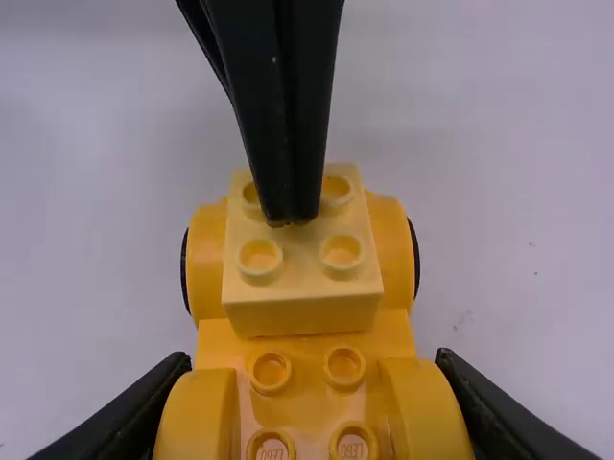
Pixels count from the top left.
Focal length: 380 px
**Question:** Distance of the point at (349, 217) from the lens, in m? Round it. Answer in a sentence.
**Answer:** Along the camera's viewing axis, the point at (349, 217) is 0.08 metres out.

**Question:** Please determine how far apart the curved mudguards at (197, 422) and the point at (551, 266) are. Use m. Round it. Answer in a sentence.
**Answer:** The point at (551, 266) lies at a distance from the curved mudguards at (197, 422) of about 0.12 metres.

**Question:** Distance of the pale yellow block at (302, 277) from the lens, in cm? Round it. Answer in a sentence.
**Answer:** The camera sees the pale yellow block at (302, 277) at a depth of 7 centimetres.

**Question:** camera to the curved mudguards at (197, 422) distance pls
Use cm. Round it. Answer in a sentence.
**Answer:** The range from the camera to the curved mudguards at (197, 422) is 7 centimetres.

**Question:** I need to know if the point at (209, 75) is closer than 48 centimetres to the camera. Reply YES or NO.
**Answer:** YES

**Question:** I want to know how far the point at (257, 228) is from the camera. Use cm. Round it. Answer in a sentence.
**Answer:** The distance from the camera to the point at (257, 228) is 8 centimetres.

